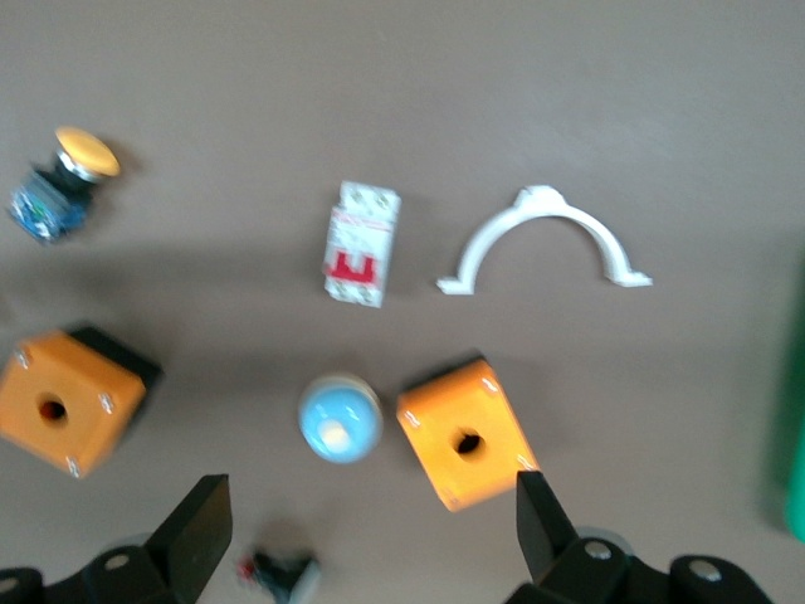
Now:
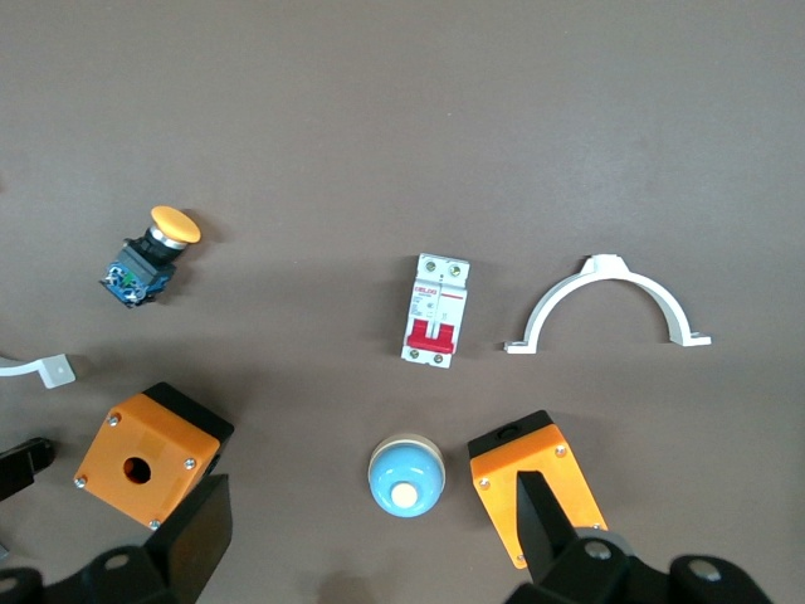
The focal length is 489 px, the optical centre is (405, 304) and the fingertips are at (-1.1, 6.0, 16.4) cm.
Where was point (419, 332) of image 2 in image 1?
[344, 266]
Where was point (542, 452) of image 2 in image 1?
[475, 393]
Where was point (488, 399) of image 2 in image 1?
[422, 338]
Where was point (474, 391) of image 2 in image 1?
[407, 330]
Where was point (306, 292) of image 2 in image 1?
[231, 224]
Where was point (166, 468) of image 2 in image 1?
[87, 411]
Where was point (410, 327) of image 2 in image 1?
[335, 261]
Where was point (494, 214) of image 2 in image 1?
[427, 144]
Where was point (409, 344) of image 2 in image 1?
[334, 278]
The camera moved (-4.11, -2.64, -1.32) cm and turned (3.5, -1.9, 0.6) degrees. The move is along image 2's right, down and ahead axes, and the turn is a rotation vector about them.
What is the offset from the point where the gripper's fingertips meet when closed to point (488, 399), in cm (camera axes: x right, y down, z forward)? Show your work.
Match in image 1: (422, 338)
Lens distortion: small
Corrected for the turn = (422, 338) rotated by (-3.5, 1.9, -0.6) degrees = (439, 368)
Shift in x = 439 - 488 = -49 px
Pixels from centre = 439 - 405 = 34 px
Depth = (focal length * move right - pixels from centre * move ahead) / shift = (489 * (-4.11) - 34 * (-1.32)) / (-49) = (-2009.79 - (-44.88)) / (-49) = -1964.91 / (-49) = 40.1 cm
Right of the camera = (x - centre x) * depth / focal length = (488 - 405) * 40.1 / 489 = 6.8 cm
Down from the camera = (y - centre y) * depth / focal length = (399 - 304) * 40.1 / 489 = 7.8 cm
Offset = (right, down, depth) - fingertips = (6.8, 7.8, 40.1) - (-1.1, 6.0, 16.4) = (7.9, 1.8, 23.7) cm
Would closing now pinch that exact spot? no
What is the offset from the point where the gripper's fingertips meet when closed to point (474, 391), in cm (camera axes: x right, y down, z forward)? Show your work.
Match in image 1: (407, 330)
Lens distortion: small
Corrected for the turn = (407, 330) rotated by (-3.5, 1.9, -0.6) degrees = (424, 360)
Shift in x = 424 - 474 = -50 px
Pixels from centre = 424 - 405 = 19 px
Depth = (focal length * move right - pixels from centre * move ahead) / shift = (489 * (-4.11) - 19 * (-1.32)) / (-50) = (-2009.79 - (-25.08)) / (-50) = -1984.71 / (-50) = 39.7 cm
Right of the camera = (x - centre x) * depth / focal length = (474 - 405) * 39.7 / 489 = 5.6 cm
Down from the camera = (y - centre y) * depth / focal length = (391 - 304) * 39.7 / 489 = 7.1 cm
Offset = (right, down, depth) - fingertips = (5.6, 7.1, 39.7) - (-1.1, 6.0, 16.4) = (6.7, 1.1, 23.3) cm
Would closing now pinch that exact spot? no
